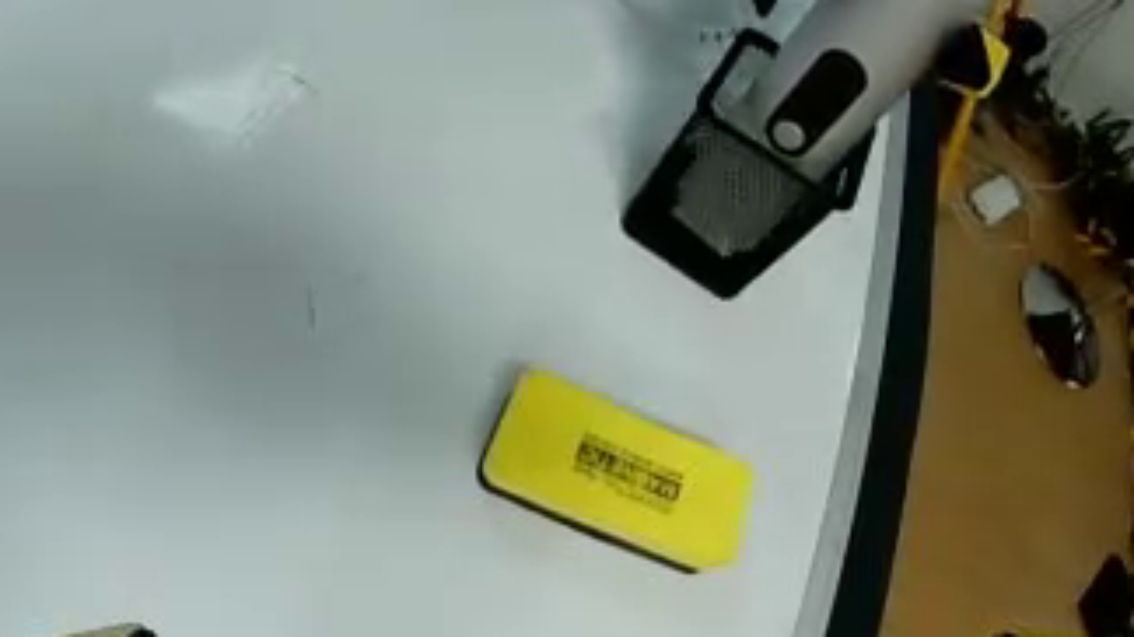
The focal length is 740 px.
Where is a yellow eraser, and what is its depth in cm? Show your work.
Pixel: (568, 456)
Edges: (501, 423), (741, 529)
Size in pixels = sqrt((741 - 501)^2 + (529 - 423)^2) = 262 px
Physical size: about 10.8 cm
Depth = focal length * physical size / size in pixels = 740 * 10.8 / 262 = 30.5 cm
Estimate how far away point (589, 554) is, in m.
0.30
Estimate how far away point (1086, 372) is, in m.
1.63
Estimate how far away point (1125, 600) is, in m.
1.40
